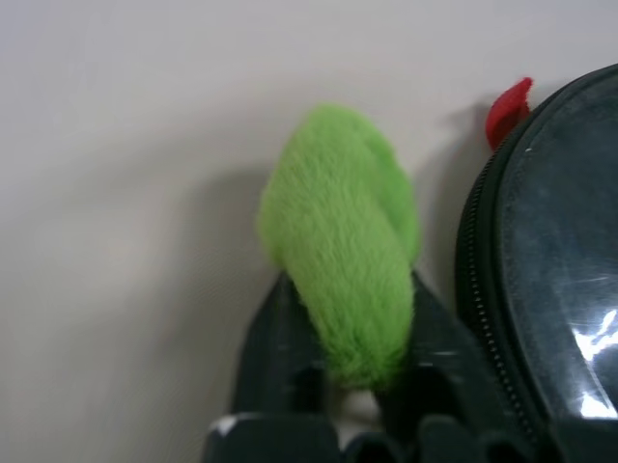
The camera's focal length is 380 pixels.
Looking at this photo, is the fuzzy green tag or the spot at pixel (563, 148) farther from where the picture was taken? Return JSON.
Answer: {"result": "spot at pixel (563, 148)"}
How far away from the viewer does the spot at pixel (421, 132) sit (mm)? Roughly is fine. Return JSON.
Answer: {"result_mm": 144}
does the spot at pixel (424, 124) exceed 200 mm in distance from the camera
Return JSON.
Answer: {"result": false}
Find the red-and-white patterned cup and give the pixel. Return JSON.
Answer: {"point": null}
